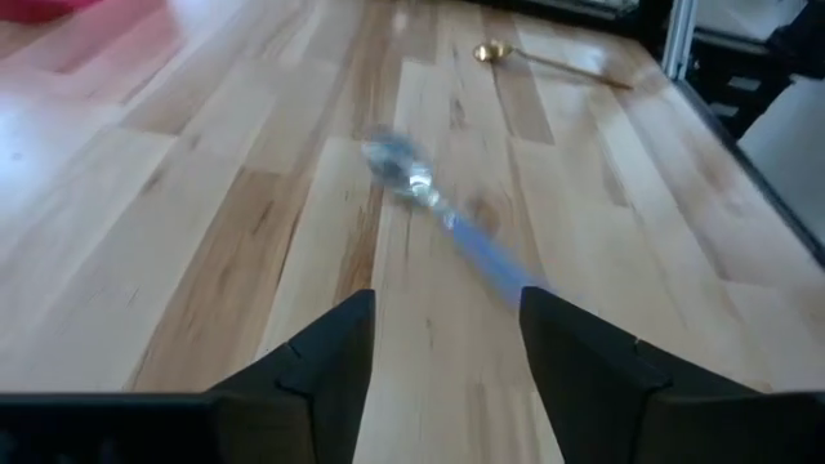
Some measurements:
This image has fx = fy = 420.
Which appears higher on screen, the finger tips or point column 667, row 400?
The finger tips are higher in the photo.
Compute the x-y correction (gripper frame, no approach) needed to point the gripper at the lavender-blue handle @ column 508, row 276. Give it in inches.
Go 1.6 in to the right and 1.8 in down.
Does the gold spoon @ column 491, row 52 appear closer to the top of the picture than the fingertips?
Yes.
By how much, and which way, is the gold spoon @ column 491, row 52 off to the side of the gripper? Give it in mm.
About 68 mm to the right, I think.
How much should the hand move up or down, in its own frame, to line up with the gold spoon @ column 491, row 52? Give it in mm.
The gripper's vertical error to the gold spoon @ column 491, row 52, expressed in its own frame, is 87 mm up.
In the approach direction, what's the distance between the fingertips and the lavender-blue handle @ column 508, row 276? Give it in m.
The lavender-blue handle @ column 508, row 276 is 0.116 m ahead.
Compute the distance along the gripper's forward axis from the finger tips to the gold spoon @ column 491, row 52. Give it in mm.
The gold spoon @ column 491, row 52 is 379 mm ahead.
